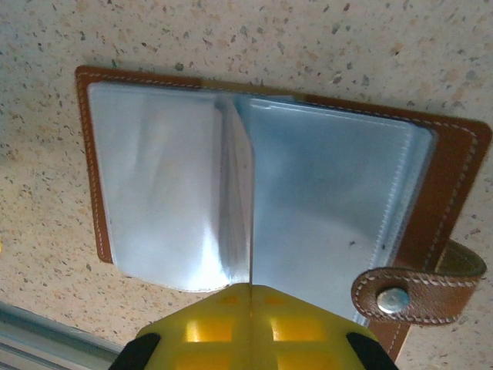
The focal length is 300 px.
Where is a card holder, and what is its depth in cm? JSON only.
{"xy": [358, 190], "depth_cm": 11.8}
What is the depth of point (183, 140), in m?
0.125
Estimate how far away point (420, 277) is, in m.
0.101
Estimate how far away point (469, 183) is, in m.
0.110
